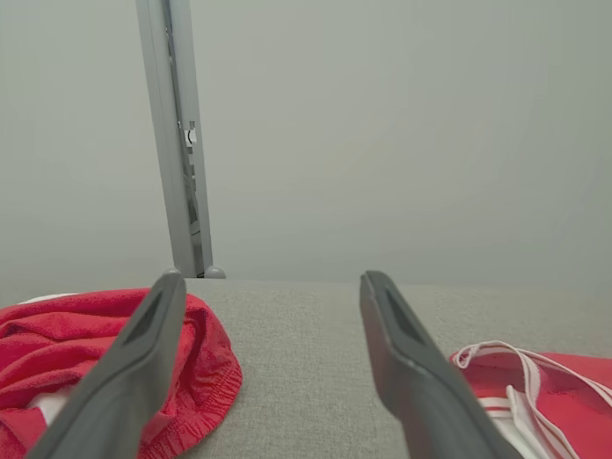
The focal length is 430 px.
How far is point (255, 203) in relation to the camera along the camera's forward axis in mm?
737

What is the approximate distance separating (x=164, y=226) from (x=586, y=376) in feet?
2.084

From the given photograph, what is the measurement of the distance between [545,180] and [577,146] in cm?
6.5

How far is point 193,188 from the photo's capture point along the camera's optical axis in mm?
735

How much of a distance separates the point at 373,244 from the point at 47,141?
58.4cm

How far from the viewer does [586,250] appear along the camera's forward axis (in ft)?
2.453

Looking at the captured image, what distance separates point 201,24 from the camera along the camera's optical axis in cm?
62.4

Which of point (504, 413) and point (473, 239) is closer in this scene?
point (504, 413)

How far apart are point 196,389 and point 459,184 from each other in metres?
0.562

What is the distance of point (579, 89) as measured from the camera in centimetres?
64.6

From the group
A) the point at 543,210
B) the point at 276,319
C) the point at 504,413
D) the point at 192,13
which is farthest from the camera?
the point at 543,210

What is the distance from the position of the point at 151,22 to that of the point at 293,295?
47.4cm

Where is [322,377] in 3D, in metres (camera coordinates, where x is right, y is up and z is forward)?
(0.011, -0.108, 0.322)

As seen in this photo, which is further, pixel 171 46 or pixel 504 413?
pixel 171 46

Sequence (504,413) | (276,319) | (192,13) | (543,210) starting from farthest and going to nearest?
(543,210) > (192,13) > (276,319) > (504,413)

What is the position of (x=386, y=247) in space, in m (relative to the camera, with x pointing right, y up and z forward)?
(0.135, -0.031, 0.759)

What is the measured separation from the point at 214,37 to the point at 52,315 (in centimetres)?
51.2

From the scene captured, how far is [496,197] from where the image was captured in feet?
2.352

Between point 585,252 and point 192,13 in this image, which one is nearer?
point 192,13

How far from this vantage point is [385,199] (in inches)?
28.53

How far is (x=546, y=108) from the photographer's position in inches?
25.94

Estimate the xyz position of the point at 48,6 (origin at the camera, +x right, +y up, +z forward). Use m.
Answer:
(-0.390, 0.339, 0.604)

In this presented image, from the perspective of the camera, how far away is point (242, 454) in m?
0.255
